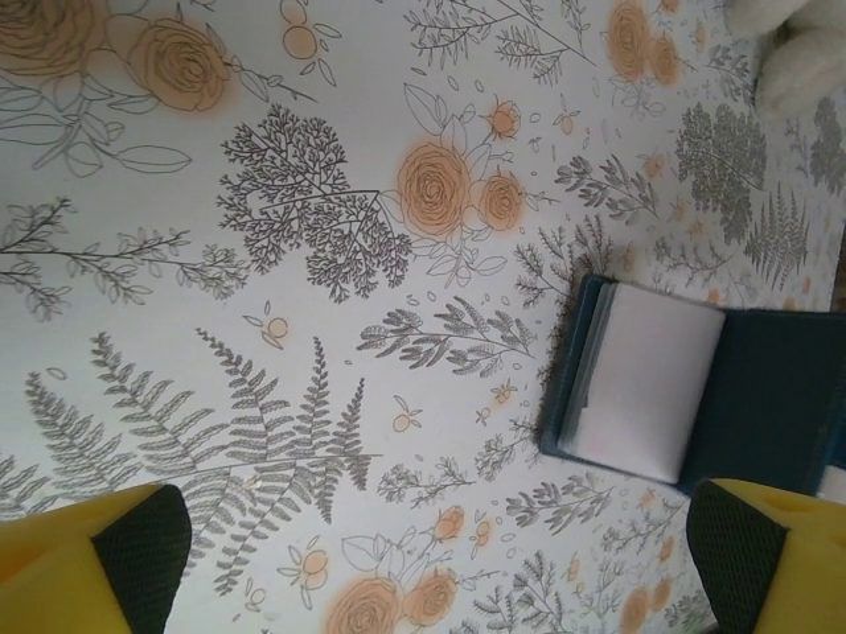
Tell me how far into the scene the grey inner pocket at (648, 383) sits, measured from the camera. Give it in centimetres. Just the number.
27.0
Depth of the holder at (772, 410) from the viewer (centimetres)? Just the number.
23.9
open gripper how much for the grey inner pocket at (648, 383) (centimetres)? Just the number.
7.0
